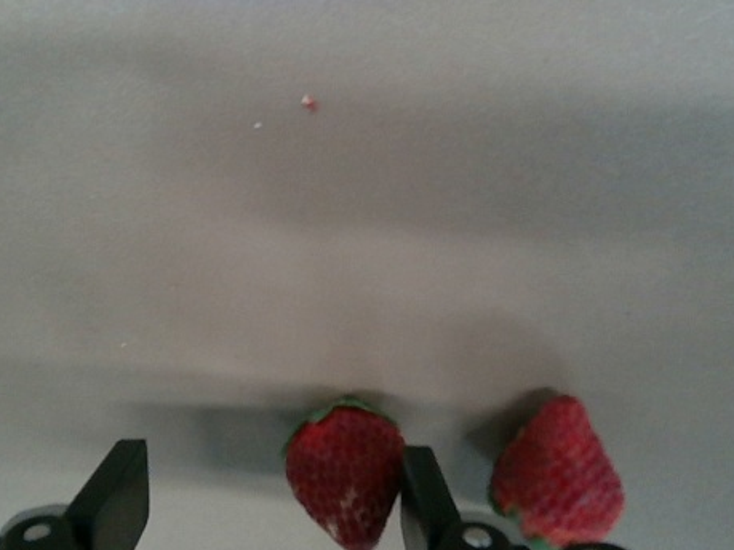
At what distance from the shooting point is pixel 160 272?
0.151m

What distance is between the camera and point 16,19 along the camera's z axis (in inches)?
4.98

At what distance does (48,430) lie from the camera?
0.552 ft

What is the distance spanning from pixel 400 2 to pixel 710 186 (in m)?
0.084

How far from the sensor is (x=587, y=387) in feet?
0.555

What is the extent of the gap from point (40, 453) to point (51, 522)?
0.231ft

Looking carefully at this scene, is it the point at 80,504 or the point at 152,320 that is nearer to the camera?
the point at 80,504

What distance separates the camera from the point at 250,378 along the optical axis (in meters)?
0.164

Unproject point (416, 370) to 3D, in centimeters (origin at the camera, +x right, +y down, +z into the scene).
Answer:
(1.3, 2.5, 16.5)

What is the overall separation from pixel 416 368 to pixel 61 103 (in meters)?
0.108

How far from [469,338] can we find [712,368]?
2.52 inches

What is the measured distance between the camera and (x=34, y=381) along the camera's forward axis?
0.532 ft

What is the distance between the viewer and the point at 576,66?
0.136 m

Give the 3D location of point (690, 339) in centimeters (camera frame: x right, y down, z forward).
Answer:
(8.2, 1.6, 16.5)

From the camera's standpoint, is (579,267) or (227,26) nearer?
(227,26)

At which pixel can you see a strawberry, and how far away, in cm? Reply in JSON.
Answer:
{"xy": [346, 472], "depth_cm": 15.4}

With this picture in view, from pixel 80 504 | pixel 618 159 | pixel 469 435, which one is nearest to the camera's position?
pixel 80 504

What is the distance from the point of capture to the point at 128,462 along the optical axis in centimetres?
13.8
